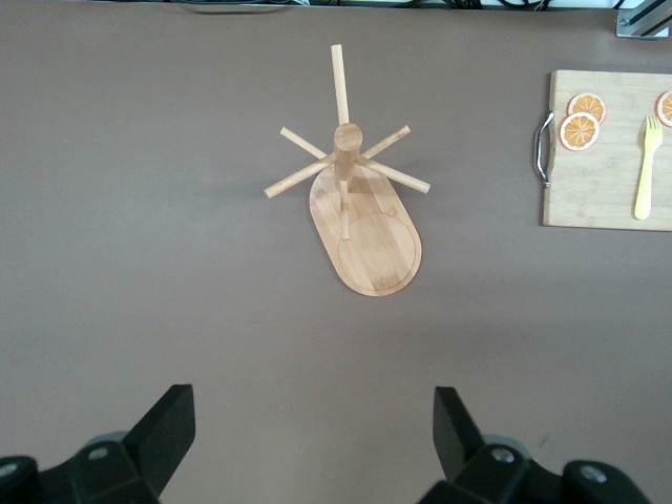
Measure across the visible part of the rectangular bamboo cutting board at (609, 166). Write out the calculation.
Real span ≈ 23.8 cm
Endpoints: (607, 228), (613, 73)
Apparent span = √((613 − 607)² + (228 − 73)²) = 155 px
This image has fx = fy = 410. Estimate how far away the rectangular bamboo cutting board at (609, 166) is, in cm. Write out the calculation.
Depth = focal length × real span / apparent span = 410 × 23.8 / 155 = 63.0 cm
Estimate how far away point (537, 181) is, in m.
0.638
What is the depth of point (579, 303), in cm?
64.6
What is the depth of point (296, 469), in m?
0.647
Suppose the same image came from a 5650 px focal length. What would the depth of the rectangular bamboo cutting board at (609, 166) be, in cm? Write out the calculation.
Depth = focal length × real span / apparent span = 5650 × 23.8 / 155 = 867.5 cm
